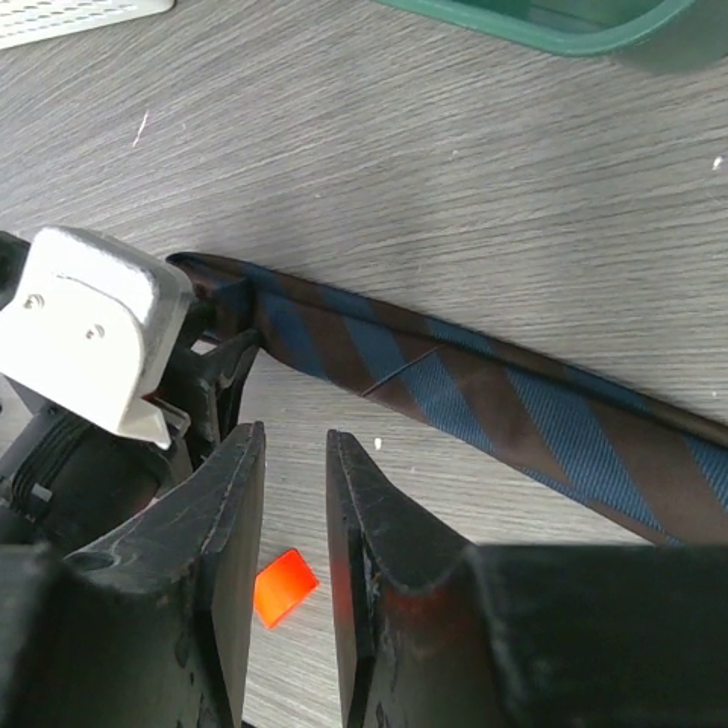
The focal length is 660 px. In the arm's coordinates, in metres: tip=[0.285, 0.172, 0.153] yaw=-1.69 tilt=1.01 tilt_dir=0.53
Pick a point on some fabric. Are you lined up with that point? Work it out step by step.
Fabric: pixel (695, 484)
Where the gripper would land, going straight down: (546, 373)
Gap right in the picture ~ 0.054 m
Gap up in the picture ~ -0.031 m
Picture right, in the arm's axes = (cos(yaw), sin(yaw)) = (cos(-1.69), sin(-1.69)) = (-0.119, -0.993)
Picture up, in the arm's axes = (-sin(yaw), cos(yaw)) = (0.993, -0.119)
Move = gap right * picture right + gap up * picture up = 0.054 * (-0.119, -0.993) + (-0.031) * (0.993, -0.119) = (-0.037, -0.050) m
Target = tip + move = (0.285, 0.172) + (-0.037, -0.050) = (0.248, 0.122) m
Length of the move = sqrt((-0.037)**2 + (-0.050)**2) = 0.062 m
Lined up (within 0.02 m)? 0.062 >= 0.02, so no
